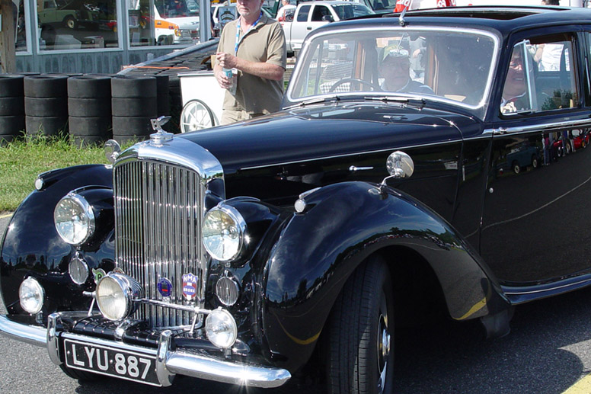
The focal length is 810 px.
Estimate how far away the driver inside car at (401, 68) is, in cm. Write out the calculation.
Endpoints: (381, 89), (431, 89)
True span ≈ 27.0 cm
Apparent span = 431 - 381 = 50 px
Distance = focal length * true span / apparent span = 810 * 27.0 / 50 = 437.4 cm
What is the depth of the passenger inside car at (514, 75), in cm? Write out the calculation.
Endpoints: (517, 45), (514, 112)
True span ≈ 34.4 cm
Apparent span = sqrt((517 - 514)^2 + (112 - 45)^2) = 67 px
Distance = focal length * true span / apparent span = 810 * 34.4 / 67 = 415.9 cm
